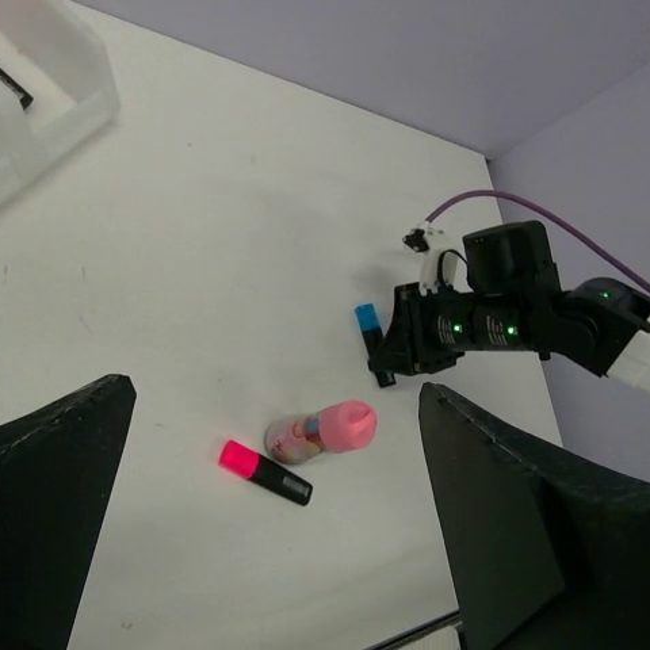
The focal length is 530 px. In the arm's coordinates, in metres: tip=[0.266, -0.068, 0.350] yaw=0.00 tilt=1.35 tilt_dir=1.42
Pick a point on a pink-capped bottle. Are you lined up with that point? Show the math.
Pink-capped bottle: at (343, 427)
Spot straight below the gripper: (36, 497)
Offset right in the image ≈ 0.204 m
Offset up in the image ≈ 0.061 m
Image right, in the arm's axes = (cos(yaw), sin(yaw)) = (cos(0.00), sin(0.00)) = (1.000, 0.000)
Image up, in the arm's axes = (-sin(yaw), cos(yaw)) = (0.000, 1.000)
Move = offset right * image right + offset up * image up = 0.204 * (1.000, 0.000) + 0.061 * (0.000, 1.000) = (0.204, 0.061) m
Goal = tip + move = (0.266, -0.068) + (0.204, 0.061) = (0.470, -0.007) m
Length of the move = sqrt(0.204^2 + 0.061^2) = 0.213 m
Lined up (within 0.02 m)? 0.213 >= 0.02, so no
